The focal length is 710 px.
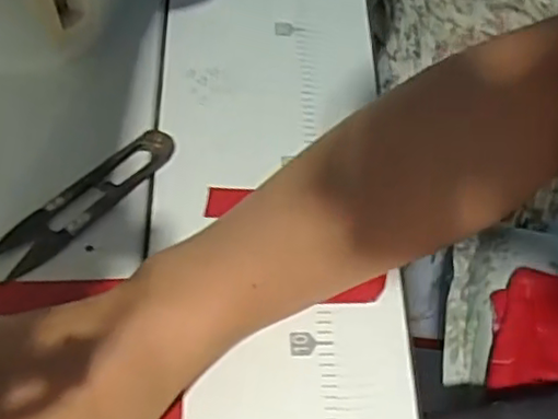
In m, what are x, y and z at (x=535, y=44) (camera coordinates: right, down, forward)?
(0.121, -0.078, 0.332)

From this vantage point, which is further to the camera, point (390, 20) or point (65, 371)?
point (390, 20)

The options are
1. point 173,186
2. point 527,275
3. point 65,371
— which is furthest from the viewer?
point 527,275

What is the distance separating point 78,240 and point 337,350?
13.1 centimetres

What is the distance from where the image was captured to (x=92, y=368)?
0.829ft

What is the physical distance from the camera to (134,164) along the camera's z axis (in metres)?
0.364

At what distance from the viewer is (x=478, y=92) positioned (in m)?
0.329

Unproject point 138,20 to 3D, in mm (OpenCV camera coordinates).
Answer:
(-81, -109, 416)

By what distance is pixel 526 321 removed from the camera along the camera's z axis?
56.3cm

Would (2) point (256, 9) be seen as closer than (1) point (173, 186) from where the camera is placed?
No

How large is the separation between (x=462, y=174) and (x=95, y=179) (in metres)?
0.178

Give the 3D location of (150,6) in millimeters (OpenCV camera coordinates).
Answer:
(-75, -119, 424)

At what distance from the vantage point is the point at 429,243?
1.057 feet

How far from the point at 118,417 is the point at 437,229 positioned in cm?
15.8

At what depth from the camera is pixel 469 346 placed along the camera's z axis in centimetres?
62.5

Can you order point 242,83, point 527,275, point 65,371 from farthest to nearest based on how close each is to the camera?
point 527,275 > point 242,83 > point 65,371

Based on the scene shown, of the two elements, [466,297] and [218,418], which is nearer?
[218,418]

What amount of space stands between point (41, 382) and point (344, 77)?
0.243m

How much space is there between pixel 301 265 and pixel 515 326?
0.340 meters

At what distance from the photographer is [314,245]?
0.289m

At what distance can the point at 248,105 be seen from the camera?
1.294ft

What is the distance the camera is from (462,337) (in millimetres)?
634

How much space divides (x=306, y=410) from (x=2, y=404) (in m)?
0.122
